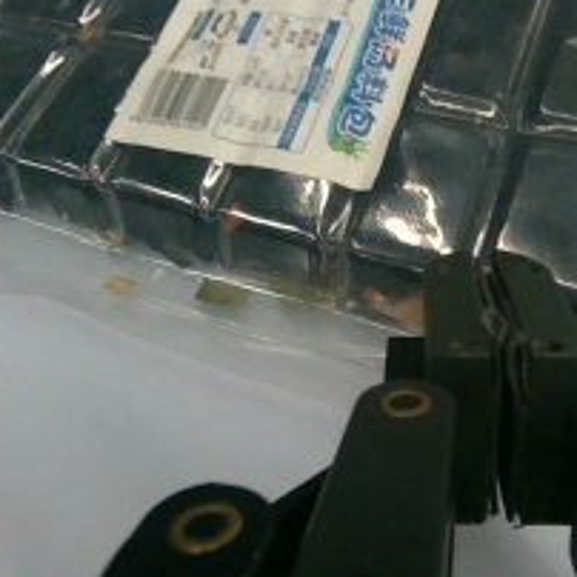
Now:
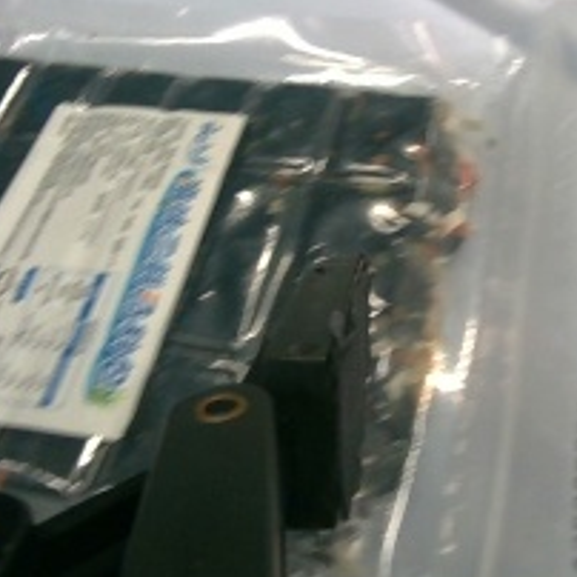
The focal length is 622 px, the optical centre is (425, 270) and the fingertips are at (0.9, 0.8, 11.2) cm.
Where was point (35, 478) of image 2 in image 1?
[282, 219]
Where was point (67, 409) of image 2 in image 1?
[309, 153]
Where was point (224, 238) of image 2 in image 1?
out of view
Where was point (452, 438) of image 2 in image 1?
out of view
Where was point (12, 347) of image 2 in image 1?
[241, 88]
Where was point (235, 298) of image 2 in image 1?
[486, 59]
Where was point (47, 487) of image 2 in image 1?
[296, 228]
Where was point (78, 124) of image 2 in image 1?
out of view
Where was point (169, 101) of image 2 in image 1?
out of view
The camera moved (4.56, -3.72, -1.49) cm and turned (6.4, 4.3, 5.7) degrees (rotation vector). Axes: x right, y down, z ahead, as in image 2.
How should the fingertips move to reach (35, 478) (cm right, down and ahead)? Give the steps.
Match in image 1: (282, 219)
Lens distortion: small
With the camera's turn undone = (282, 219) rotated by (-6.4, -4.3, -5.7) degrees = (231, 305)
Disparity in x = 231 - 35 = 196 px
Pixels from centre = 231 - 425 = -194 px
Depth = (focal length * move right - pixels from centre * move ahead) / disparity = (622 * 4.56 - (-194) * (-1.49)) / 196 = (2836.32 - 289.06) / 196 = 2547.26 / 196 = 13.0 cm
Right of the camera = (x - centre x) * depth / focal length = (35 - 425) * 13.0 / 622 = -8.2 cm
Down from the camera = (y - centre y) * depth / focal length = (478 - 270) * 13.0 / 622 = 4.3 cm
From the fingertips = (right, down, depth) - fingertips = (-8.2, 4.3, 13.0) - (0.9, 0.8, 11.2) = (-9.1, 3.5, 1.8) cm
Is that point where the fingertips would close? no
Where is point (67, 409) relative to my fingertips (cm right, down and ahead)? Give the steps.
Match in image 1: (309, 153)
Lens distortion: small
With the camera's turn undone = (309, 153) rotated by (-6.4, -4.3, -5.7) degrees = (254, 237)
Disparity in x = 254 - 67 = 187 px
Pixels from centre = 254 - 425 = -171 px
Depth = (focal length * move right - pixels from centre * move ahead) / disparity = (622 * 4.56 - (-171) * (-1.49)) / 187 = (2836.32 - 254.79) / 187 = 2581.53 / 187 = 13.8 cm
Right of the camera = (x - centre x) * depth / focal length = (67 - 425) * 13.8 / 622 = -7.9 cm
Down from the camera = (y - centre y) * depth / focal length = (409 - 270) * 13.8 / 622 = 3.1 cm
From the fingertips = (right, down, depth) - fingertips = (-7.9, 3.1, 13.8) - (0.9, 0.8, 11.2) = (-8.8, 2.3, 2.6) cm
Is that point where the fingertips would close? no
